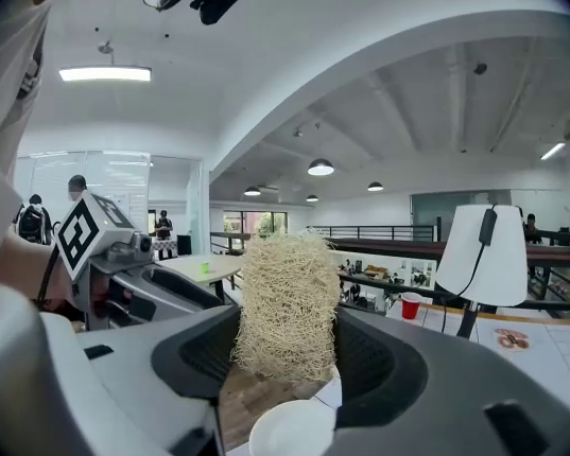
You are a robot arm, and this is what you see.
Q: What depth would a depth sensor at the camera report for the surface at [397, 135]?
A: 3.77 m.
Q: If I'm looking through this camera, how far away is the surface at [239, 313]?
A: 0.08 m.
Q: Can you tell how far the surface at [283, 132] is from the camera?
A: 3.98 m.
Q: Tell me the distance between the camera and the surface at [223, 147].
A: 2.45 m.
Q: When you look at this picture and think about how far things are from the camera, which would you say is nearer, the surface at [257, 258] or the surface at [231, 153]?
A: The surface at [257, 258].
Q: For this image, determine the depth of the surface at [237, 199].
A: 6.33 m.
